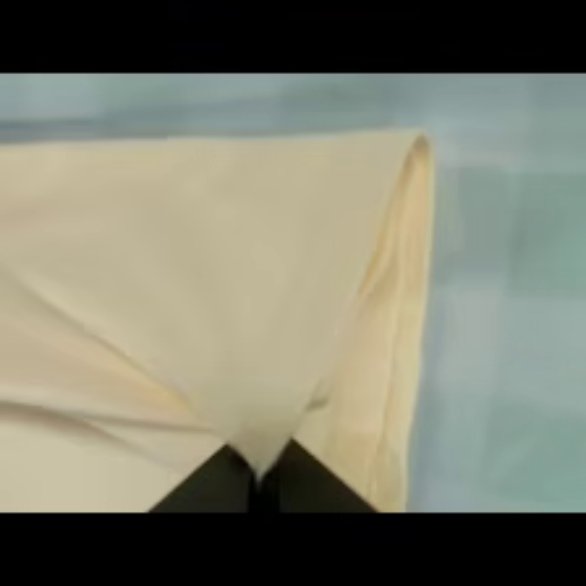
**What is the distance between the camera and the spot at pixel (x=561, y=398)?
A) 44.6 centimetres
B) 91.8 centimetres
C) 189.1 centimetres
D) 21.6 centimetres**
D

**How far apart are the spot at pixel (x=584, y=370) and the spot at pixel (x=561, y=398) in real space, point to point?**
1.4 centimetres

**farther from camera: the spot at pixel (x=179, y=495) or the spot at pixel (x=482, y=464)?
A) the spot at pixel (x=482, y=464)
B) the spot at pixel (x=179, y=495)**
A

**I want to know how far the spot at pixel (x=540, y=490) is from the camera.
A) 6.9 centimetres
B) 23.3 centimetres
C) 12.7 centimetres**
B

